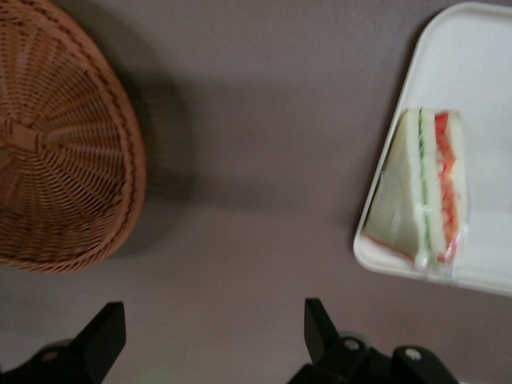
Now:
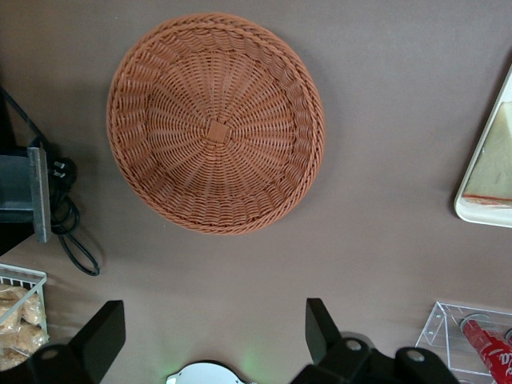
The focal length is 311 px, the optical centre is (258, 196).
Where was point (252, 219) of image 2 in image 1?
[76, 255]
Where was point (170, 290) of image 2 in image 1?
[24, 326]
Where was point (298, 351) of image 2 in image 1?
out of view
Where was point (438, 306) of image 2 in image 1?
hidden
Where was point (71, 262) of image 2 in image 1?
out of view
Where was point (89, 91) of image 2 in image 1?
out of view
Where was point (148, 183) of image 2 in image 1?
out of view
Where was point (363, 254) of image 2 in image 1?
[247, 298]
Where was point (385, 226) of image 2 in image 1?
[269, 266]
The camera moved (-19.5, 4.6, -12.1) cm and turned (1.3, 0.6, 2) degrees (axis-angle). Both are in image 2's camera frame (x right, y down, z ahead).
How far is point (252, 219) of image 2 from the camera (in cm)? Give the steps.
Match in image 1: (76, 255)
Lens distortion: small
Without the rotation = (76, 255) rotated by (-1.3, -0.6, -2) degrees = (73, 269)
Disparity in x = 73 - 252 = -179 px
Pixels from centre = 73 - 258 = -185 px
Depth = (focal length * move right - pixels from centre * move ahead) / disparity = (311 * (-19.5) - (-185) * (-12.1)) / (-179) = (-6064.5 - 2238.5) / (-179) = -8303 / (-179) = 46.4 cm
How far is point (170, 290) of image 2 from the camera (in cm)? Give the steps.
Match in image 1: (24, 326)
Lens distortion: small
Without the rotation = (24, 326) rotated by (-1.3, -0.6, -2) degrees = (21, 344)
Disparity in x = 21 - 170 = -149 px
Pixels from centre = 21 - 258 = -237 px
Depth = (focal length * move right - pixels from centre * move ahead) / disparity = (311 * (-19.5) - (-237) * (-12.1)) / (-149) = (-6064.5 - 2867.7) / (-149) = -8932.2 / (-149) = 59.9 cm
